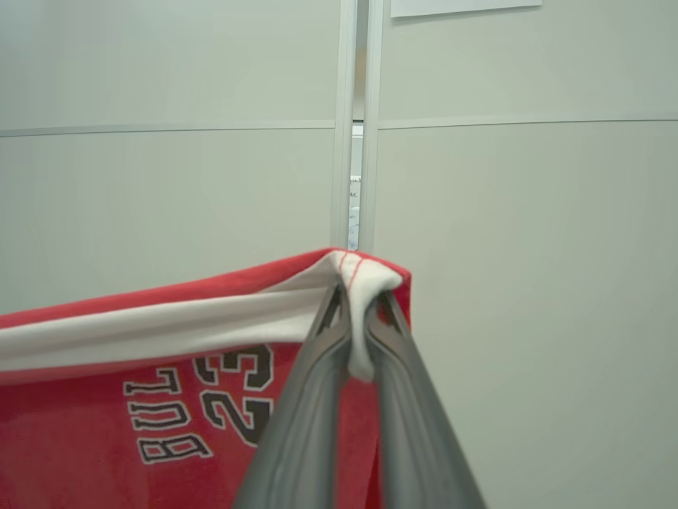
Let me know the depth of the spot at x=654, y=200.
A. 13.0 inches
B. 3.3 inches
C. 6.6 inches
D. 25.9 inches

D

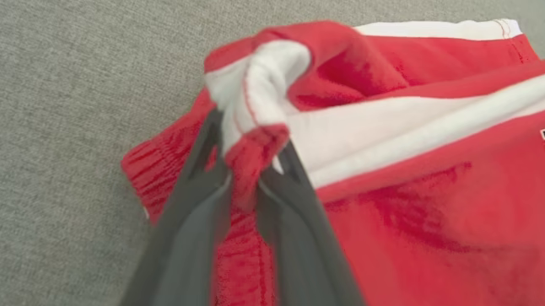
Let me know the depth of the spot at x=87, y=23.
A. 13.8 inches
B. 6.4 inches

B

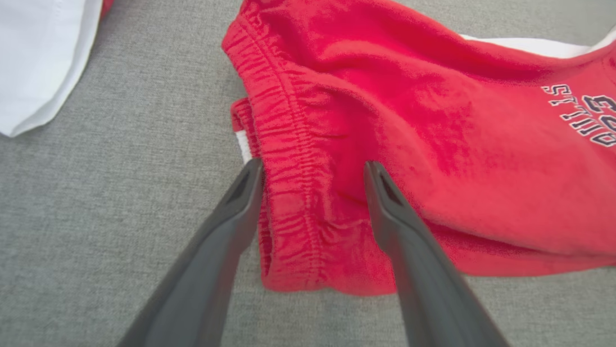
Let me know the depth of the spot at x=443, y=185.
A. 7.6 inches
B. 12.7 inches
C. 21.2 inches
D. 4.6 inches

D

